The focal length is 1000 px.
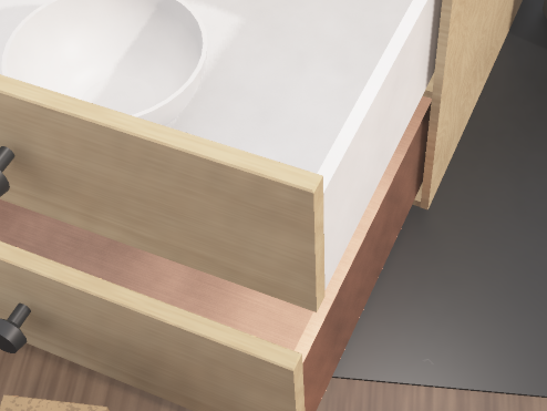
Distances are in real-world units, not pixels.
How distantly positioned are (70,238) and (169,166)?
26.1cm

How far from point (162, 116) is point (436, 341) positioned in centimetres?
25.0

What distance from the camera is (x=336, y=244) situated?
1.856ft

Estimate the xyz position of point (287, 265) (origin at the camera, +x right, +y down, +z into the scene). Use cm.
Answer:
(0.7, 3.2, 54.0)

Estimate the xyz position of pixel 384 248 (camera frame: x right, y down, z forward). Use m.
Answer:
(0.079, 0.031, 0.711)

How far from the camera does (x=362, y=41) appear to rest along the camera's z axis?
70.0cm

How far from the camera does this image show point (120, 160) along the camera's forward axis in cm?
53.3

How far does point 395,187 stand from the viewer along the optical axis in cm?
68.0

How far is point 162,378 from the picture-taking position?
0.642 m

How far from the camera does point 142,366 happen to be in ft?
2.103

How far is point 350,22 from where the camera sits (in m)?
0.713

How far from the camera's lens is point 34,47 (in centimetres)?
66.2

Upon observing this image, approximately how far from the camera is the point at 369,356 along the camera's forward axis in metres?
0.689

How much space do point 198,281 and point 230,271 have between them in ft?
0.511

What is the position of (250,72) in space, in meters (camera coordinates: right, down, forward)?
(-0.016, -0.092, 0.686)
